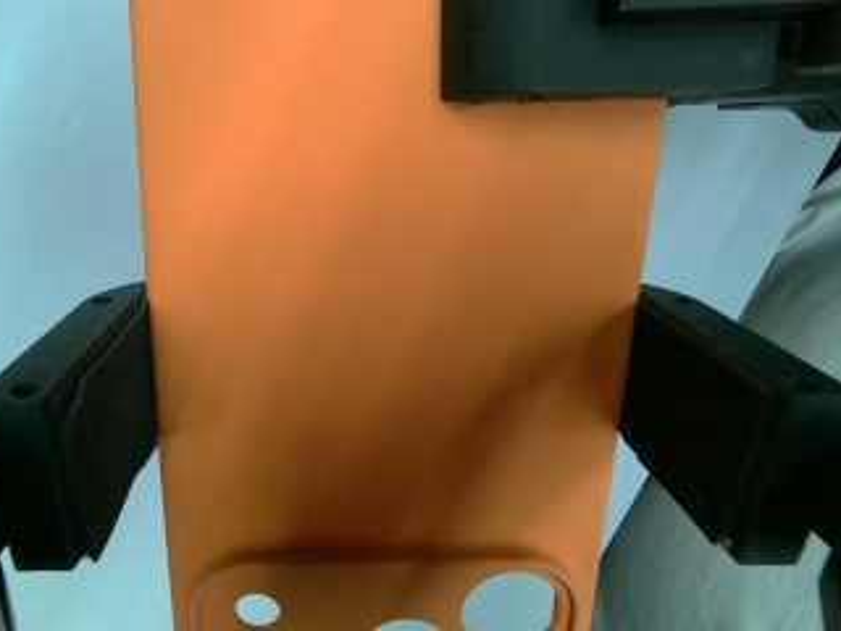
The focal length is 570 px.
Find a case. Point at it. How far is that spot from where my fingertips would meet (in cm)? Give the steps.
Where the fingertips would meet: pixel (400, 326), depth ≈ 11.2 cm
Case: pixel (385, 303), depth ≈ 8.2 cm
Ahead = object depth − fingertip depth = 8.2 − 11.2 = -3.0 cm
Right of the fingertips ≈ -0.5 cm
Down from the fingertips ≈ -0.4 cm
Total distance = √(ahead² + right² + down²) = √((-3.0)² + (-0.5)² + (-0.4)²) = 3.1 cm
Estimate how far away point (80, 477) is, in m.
0.067
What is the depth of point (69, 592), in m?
0.207
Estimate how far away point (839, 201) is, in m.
0.314
